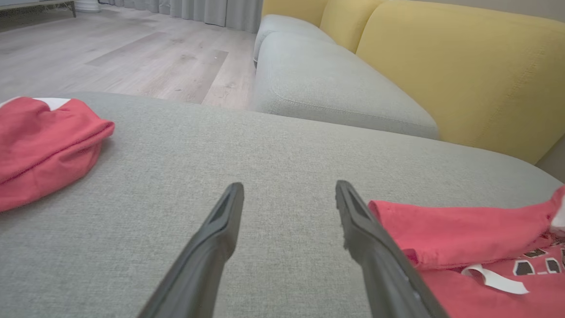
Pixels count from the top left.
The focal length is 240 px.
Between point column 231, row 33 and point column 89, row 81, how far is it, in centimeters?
227.4 cm
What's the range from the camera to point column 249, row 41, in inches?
113.4 in
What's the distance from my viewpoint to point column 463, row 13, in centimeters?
79.8 cm
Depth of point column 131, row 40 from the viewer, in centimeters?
196.7 cm
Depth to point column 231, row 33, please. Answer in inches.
122.6 in
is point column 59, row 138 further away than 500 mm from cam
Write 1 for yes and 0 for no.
0
